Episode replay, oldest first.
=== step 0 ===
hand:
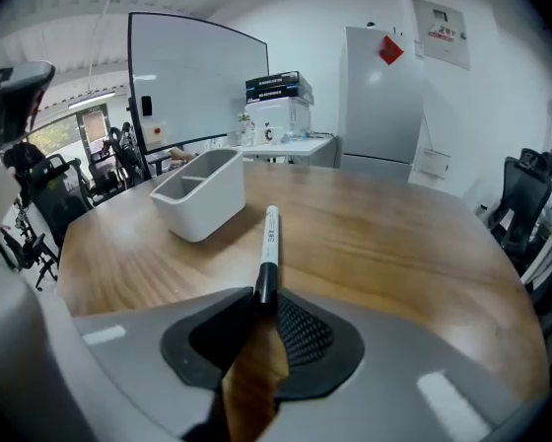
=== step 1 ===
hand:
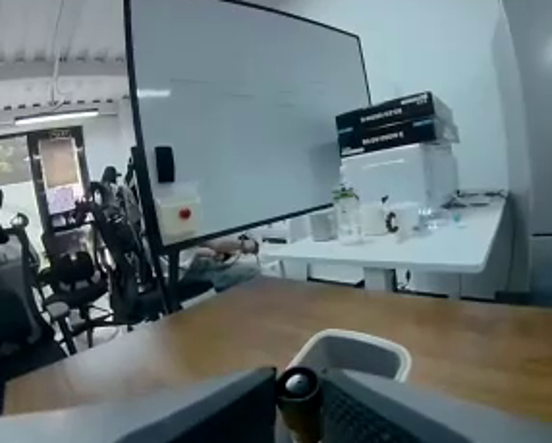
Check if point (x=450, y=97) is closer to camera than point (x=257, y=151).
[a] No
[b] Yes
a
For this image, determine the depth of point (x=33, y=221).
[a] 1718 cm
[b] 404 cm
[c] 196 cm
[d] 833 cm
b
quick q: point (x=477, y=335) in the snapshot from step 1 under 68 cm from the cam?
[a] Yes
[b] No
a
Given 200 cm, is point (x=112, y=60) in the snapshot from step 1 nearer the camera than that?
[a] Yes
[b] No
b
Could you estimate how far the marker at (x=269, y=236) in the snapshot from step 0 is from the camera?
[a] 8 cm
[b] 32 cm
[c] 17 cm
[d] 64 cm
c
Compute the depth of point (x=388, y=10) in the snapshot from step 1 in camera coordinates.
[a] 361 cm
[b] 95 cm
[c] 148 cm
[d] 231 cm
c
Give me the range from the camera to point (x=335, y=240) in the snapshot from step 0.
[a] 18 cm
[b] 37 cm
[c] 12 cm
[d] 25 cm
a
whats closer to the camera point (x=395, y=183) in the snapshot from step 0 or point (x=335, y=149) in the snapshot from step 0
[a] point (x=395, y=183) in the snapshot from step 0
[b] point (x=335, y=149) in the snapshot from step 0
a
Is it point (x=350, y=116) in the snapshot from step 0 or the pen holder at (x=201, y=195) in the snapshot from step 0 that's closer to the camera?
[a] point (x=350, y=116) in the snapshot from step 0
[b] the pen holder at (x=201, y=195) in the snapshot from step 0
b
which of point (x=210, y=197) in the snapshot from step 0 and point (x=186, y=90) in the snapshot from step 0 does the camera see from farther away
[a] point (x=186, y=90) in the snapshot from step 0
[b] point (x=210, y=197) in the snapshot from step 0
a
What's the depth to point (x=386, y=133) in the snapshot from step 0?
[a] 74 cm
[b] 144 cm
a
